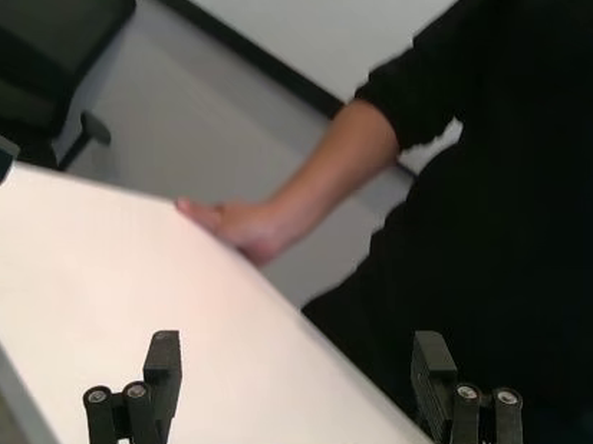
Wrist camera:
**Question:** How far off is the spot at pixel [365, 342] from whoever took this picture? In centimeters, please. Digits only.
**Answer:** 65.3

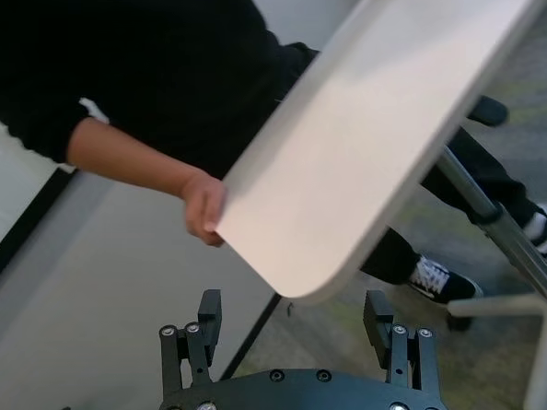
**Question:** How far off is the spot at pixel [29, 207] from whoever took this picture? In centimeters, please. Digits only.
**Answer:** 115.9

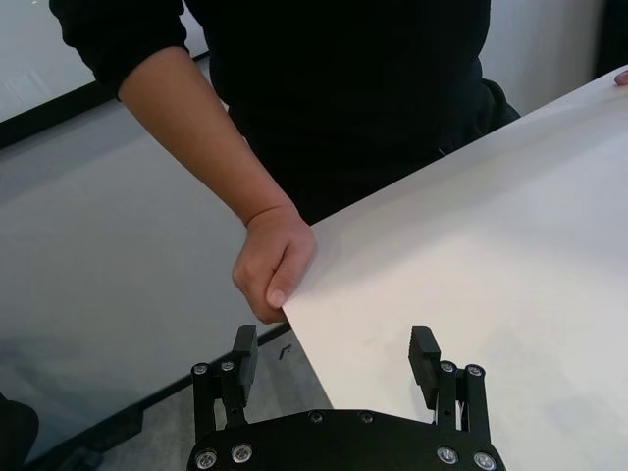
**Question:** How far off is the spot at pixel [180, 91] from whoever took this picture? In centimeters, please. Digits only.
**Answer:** 37.1

